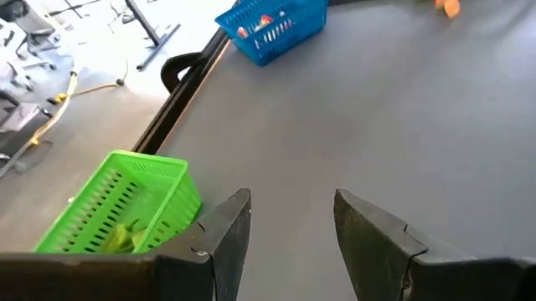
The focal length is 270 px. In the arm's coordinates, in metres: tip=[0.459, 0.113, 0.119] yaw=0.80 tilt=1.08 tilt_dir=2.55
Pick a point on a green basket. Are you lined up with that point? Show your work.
Green basket: at (138, 193)
Spot straight below the gripper: (339, 283)
Offset right in the picture: about -0.212 m
Offset up in the picture: about 0.112 m
Picture right, in the arm's axes = (cos(yaw), sin(yaw)) = (cos(0.80), sin(0.80)) = (0.697, 0.717)
Picture up, in the arm's axes = (-sin(yaw), cos(yaw)) = (-0.717, 0.697)
Move = offset right * picture right + offset up * picture up = -0.212 * (0.697, 0.717) + 0.112 * (-0.717, 0.697) = (-0.228, -0.074) m
New position = tip + move = (0.459, 0.113) + (-0.228, -0.074) = (0.231, 0.039) m
Distance to move = sqrt((-0.228)^2 + (-0.074)^2) = 0.240 m
Lined up (within 0.02 m)? 0.240 >= 0.02, so no
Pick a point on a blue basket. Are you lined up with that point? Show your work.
Blue basket: at (296, 23)
Spot straight below the gripper: (339, 283)
Offset right in the picture: about 0.000 m
Offset up in the picture: about 0.336 m
Picture right, in the arm's axes = (cos(yaw), sin(yaw)) = (cos(0.80), sin(0.80)) = (0.697, 0.717)
Picture up, in the arm's axes = (-sin(yaw), cos(yaw)) = (-0.717, 0.697)
Move = offset right * picture right + offset up * picture up = 0.000 * (0.697, 0.717) + 0.336 * (-0.717, 0.697) = (-0.241, 0.234) m
New position = tip + move = (0.459, 0.113) + (-0.241, 0.234) = (0.218, 0.347) m
Distance to move = sqrt((-0.241)^2 + 0.234^2) = 0.336 m
Lined up (within 0.02 m)? 0.336 >= 0.02, so no
